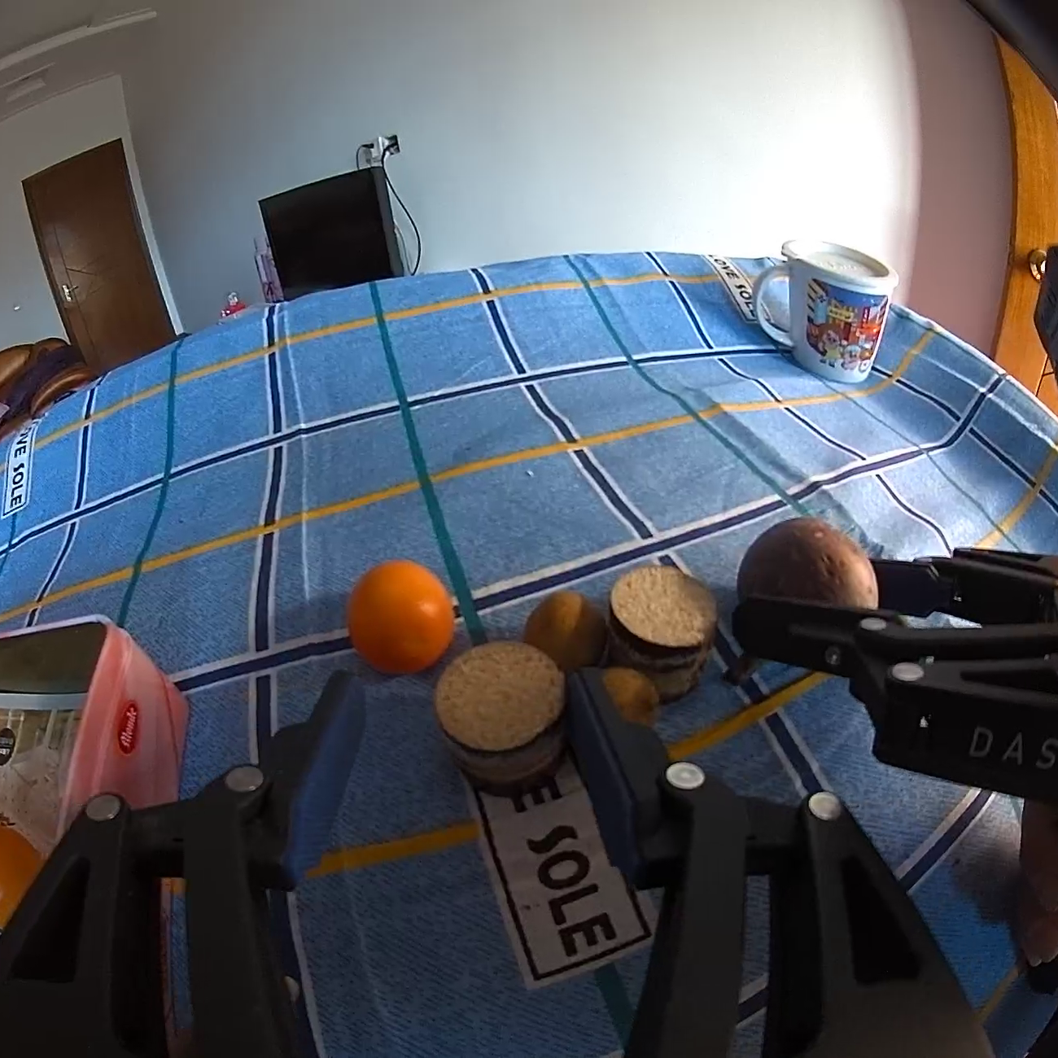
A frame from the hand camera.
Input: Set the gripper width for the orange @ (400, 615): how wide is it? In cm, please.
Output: about 3.4 centimeters
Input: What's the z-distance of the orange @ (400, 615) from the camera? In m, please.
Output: about 0.147 meters
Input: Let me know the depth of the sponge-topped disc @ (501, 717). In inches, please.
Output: about 4.6 inches
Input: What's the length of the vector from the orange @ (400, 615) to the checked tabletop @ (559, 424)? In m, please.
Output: about 0.157 meters
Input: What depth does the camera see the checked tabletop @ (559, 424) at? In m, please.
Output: about 0.256 meters
